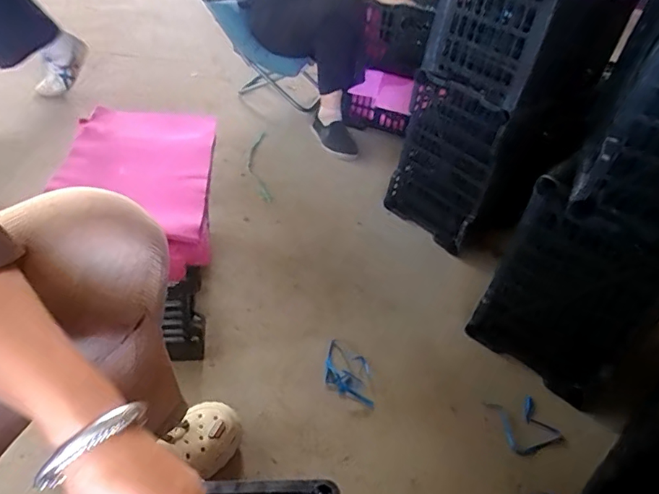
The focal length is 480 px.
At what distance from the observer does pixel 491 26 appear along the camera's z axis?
872mm

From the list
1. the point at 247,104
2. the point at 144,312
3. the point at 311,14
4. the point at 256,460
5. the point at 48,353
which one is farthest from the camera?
the point at 247,104

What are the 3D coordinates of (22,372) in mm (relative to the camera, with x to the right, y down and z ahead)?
(-195, 80, 308)

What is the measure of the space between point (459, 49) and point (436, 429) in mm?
724

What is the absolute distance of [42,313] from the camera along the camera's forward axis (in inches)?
13.51

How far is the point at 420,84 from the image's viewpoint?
1.064 meters

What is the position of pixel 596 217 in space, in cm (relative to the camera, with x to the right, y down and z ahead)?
(37.0, -4.1, 67.0)

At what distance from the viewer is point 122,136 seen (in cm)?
87.4

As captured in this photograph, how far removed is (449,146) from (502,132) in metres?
0.142

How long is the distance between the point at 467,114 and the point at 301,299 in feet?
1.695

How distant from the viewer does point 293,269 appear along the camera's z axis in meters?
1.079

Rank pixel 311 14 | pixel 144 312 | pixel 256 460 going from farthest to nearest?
pixel 311 14 > pixel 256 460 > pixel 144 312

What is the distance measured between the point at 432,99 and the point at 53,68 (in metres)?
1.198

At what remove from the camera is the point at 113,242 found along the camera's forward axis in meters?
0.420

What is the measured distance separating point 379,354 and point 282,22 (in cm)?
103.9

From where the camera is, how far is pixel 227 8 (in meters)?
1.506

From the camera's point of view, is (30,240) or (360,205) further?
(360,205)

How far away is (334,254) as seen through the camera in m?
1.127

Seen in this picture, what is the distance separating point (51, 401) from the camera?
30.0 centimetres

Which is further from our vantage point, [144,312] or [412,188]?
[412,188]

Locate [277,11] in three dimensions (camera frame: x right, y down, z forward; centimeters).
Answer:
(-15.5, -70.0, 143.6)

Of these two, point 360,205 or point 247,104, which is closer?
point 360,205

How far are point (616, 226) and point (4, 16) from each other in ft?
4.994
